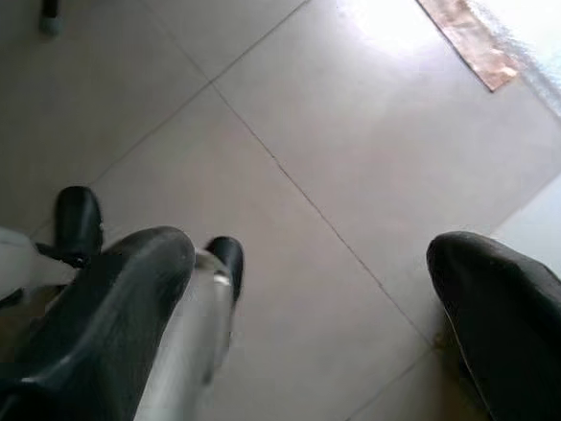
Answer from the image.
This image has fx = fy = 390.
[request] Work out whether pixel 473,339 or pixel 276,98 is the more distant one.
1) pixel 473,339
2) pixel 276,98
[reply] 2
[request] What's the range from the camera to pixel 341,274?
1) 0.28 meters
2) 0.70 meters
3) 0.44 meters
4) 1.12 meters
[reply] 2
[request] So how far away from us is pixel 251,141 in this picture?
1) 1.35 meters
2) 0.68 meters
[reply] 2
